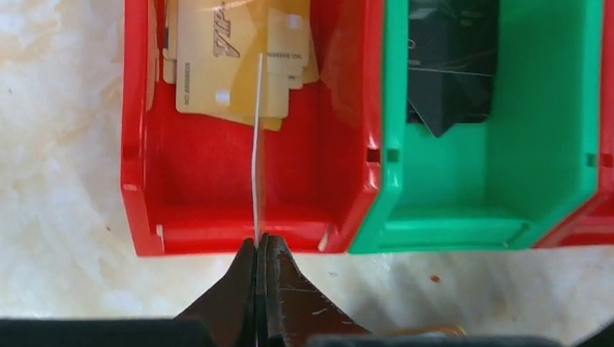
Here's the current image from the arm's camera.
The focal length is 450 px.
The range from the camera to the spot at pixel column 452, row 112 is 30.4 cm.
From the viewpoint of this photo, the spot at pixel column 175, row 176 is 26.6 cm away.
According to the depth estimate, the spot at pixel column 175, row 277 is 27.0 cm from the camera.
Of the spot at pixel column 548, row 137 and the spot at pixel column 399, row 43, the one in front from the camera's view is the spot at pixel column 399, row 43.
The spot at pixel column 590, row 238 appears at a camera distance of 29.8 cm.
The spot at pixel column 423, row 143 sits 30.7 cm from the camera.
